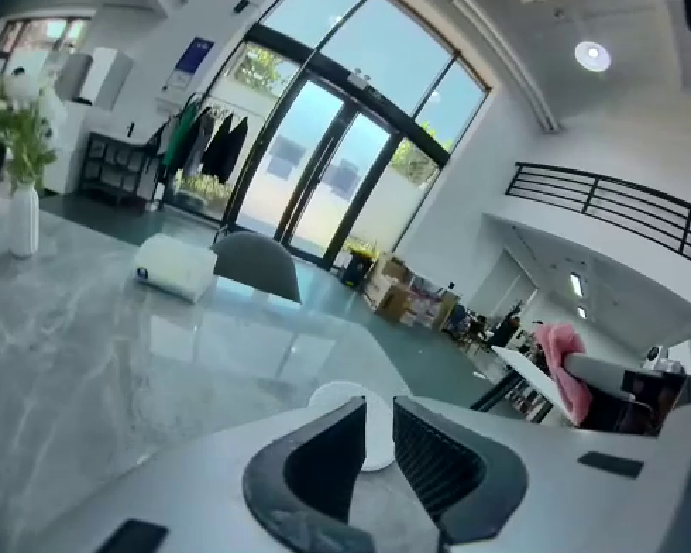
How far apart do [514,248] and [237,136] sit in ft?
18.239

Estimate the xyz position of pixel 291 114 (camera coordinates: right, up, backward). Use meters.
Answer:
(-0.771, 2.110, -2.464)

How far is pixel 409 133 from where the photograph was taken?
9.329 feet

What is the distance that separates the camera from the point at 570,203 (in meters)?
2.138

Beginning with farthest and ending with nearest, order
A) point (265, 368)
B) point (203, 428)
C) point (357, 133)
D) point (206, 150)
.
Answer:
1. point (357, 133)
2. point (206, 150)
3. point (265, 368)
4. point (203, 428)

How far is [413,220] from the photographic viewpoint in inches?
134.72

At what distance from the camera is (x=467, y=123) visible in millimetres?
2952

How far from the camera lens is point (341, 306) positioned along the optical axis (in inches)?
100.15

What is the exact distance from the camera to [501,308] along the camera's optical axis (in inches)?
195.88

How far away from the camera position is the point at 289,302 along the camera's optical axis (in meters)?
0.541

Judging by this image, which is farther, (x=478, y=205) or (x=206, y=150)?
(x=478, y=205)

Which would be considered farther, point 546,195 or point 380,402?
point 546,195

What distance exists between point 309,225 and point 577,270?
5.096m

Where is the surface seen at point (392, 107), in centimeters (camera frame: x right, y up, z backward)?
(59.0, 247.8, -262.6)

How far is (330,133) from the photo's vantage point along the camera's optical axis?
268.7 cm

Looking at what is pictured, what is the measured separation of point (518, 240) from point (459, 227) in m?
2.034

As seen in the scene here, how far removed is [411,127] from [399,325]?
3.017m

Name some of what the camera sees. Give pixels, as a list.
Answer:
- plate (337, 394)
